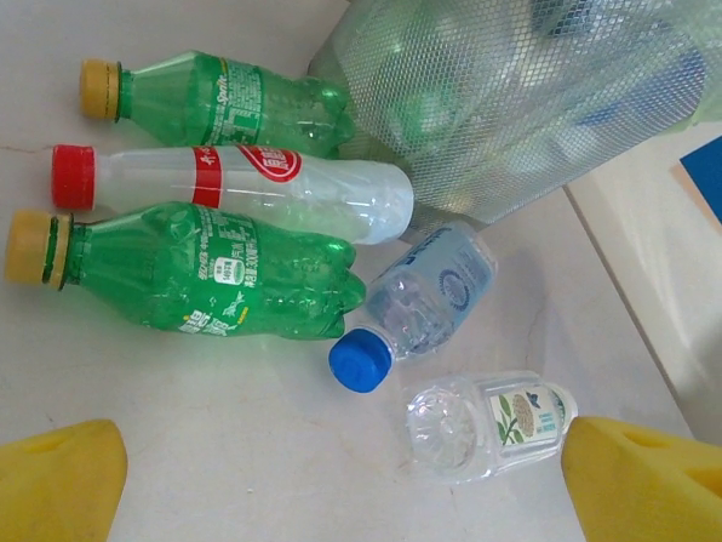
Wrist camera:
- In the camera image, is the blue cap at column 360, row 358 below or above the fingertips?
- In the camera image, the blue cap at column 360, row 358 is above the fingertips.
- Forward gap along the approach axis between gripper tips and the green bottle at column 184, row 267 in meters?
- Around 0.105 meters to go.
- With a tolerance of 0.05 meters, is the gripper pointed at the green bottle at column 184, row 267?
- No.
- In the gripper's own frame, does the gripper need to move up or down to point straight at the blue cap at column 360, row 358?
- It's down in the gripper's frame.
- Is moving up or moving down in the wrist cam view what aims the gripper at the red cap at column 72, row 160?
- Nudge it up.
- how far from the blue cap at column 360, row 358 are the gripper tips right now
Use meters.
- 0.158 meters away.
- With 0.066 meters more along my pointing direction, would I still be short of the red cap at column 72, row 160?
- Yes.
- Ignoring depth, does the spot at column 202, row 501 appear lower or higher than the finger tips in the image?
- The spot at column 202, row 501 is lower in the image.
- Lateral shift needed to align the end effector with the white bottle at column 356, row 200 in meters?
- Approximately 0.010 meters right.
